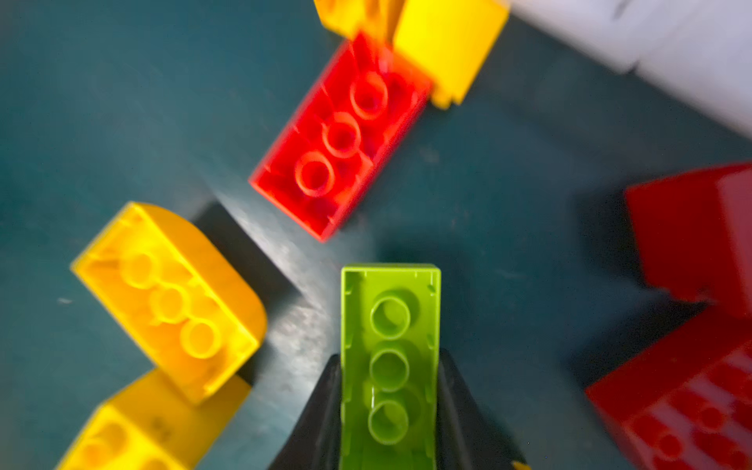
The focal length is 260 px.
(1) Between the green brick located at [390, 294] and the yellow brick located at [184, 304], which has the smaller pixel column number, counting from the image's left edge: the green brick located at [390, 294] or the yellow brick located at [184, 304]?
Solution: the yellow brick
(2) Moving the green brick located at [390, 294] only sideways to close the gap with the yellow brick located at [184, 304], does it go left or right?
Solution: left
